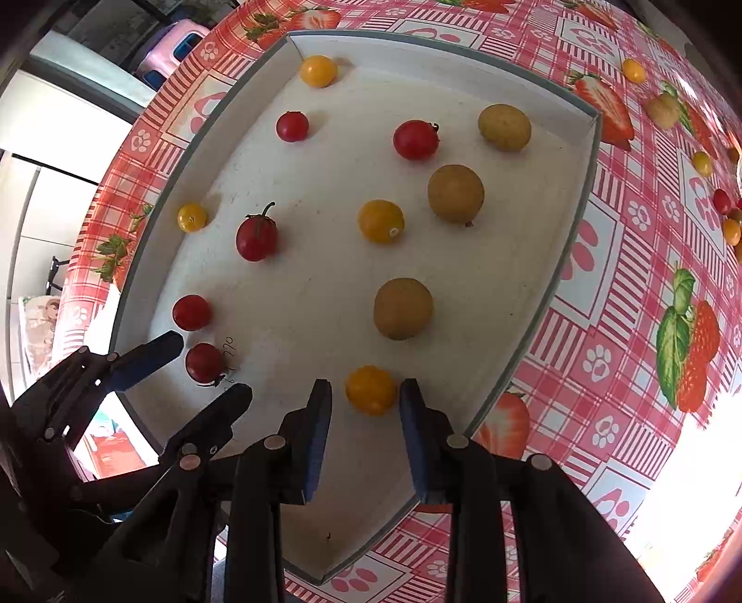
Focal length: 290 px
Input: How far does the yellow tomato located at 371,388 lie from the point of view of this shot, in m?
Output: 0.113 m
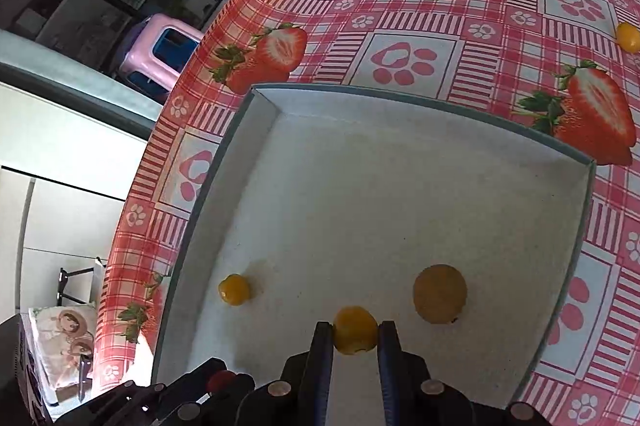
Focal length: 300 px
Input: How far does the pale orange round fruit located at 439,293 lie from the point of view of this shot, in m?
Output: 0.125 m
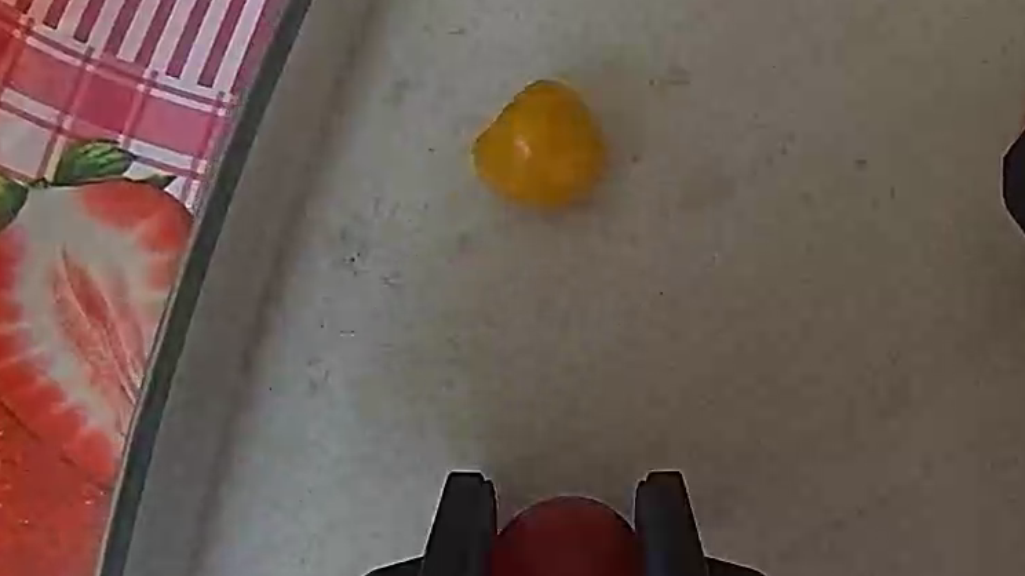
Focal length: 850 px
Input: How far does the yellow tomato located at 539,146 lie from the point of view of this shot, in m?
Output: 0.130 m
